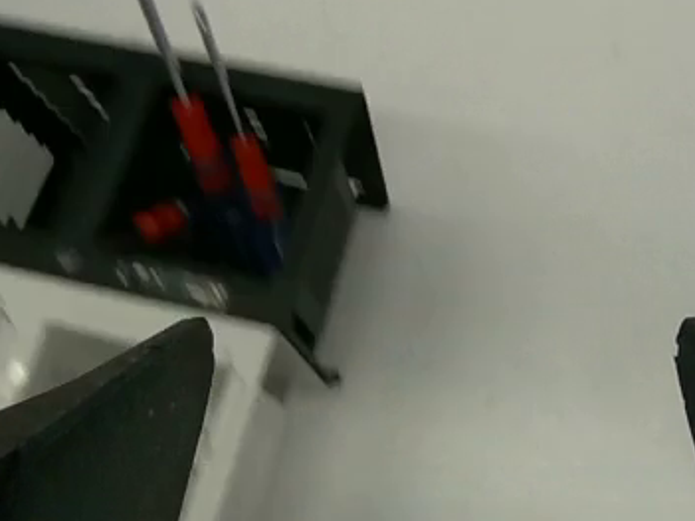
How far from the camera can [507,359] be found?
1.334 ft

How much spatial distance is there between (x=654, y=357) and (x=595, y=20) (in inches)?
8.39

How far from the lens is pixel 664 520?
1.214ft

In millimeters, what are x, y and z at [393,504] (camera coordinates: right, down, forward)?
(23, 120, 393)

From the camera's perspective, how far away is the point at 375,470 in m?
0.40

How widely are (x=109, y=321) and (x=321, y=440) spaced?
0.480 feet

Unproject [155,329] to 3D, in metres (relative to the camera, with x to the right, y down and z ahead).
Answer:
(-0.070, 0.025, 0.300)

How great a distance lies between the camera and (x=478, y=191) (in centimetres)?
44.0

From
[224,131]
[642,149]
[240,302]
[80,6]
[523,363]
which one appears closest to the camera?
[240,302]

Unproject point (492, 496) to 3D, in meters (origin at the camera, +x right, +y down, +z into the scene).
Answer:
(0.072, 0.117, 0.387)

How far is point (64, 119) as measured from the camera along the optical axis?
41.2 cm

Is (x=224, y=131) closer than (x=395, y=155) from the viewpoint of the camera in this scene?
Yes

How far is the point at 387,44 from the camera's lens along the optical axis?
479mm

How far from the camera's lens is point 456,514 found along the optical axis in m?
0.39

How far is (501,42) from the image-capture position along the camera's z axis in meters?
0.47

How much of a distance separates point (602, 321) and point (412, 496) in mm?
134

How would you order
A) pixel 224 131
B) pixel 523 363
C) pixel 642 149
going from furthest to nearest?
pixel 642 149 > pixel 523 363 > pixel 224 131

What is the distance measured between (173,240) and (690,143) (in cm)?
29.2

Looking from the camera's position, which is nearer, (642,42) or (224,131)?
(224,131)

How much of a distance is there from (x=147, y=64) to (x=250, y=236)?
8.5 centimetres

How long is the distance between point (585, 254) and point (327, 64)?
0.20 metres

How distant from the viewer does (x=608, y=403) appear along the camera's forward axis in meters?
0.39
